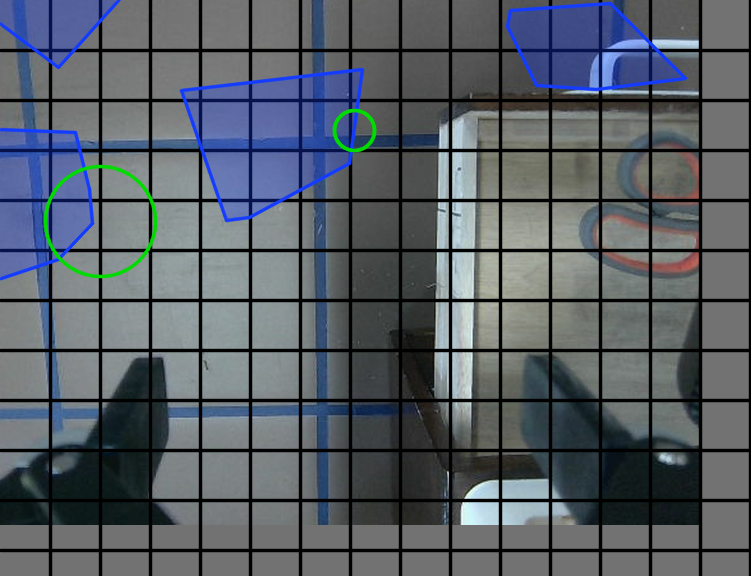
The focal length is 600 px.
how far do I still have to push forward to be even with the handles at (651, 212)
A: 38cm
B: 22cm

B

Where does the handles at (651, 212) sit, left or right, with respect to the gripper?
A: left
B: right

B

